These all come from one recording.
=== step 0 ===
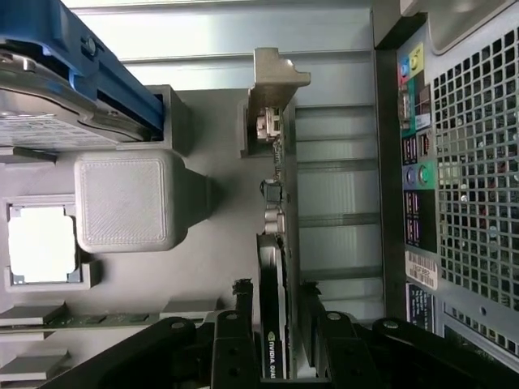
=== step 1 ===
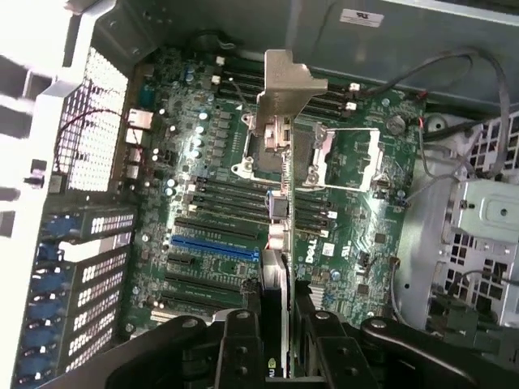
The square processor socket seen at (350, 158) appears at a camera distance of 34.2 cm.
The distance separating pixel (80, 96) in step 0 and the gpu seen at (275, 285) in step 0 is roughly 11.1 cm.
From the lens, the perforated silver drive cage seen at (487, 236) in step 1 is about 26.5 cm away.
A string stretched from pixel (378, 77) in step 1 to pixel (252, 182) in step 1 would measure 17.0 cm.
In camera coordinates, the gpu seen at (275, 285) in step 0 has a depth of 15.2 cm.
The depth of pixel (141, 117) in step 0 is 15.5 cm.
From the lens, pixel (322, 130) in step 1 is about 33.9 cm away.
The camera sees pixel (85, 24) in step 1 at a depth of 21.3 cm.
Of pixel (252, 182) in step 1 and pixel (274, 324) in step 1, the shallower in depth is pixel (274, 324) in step 1.
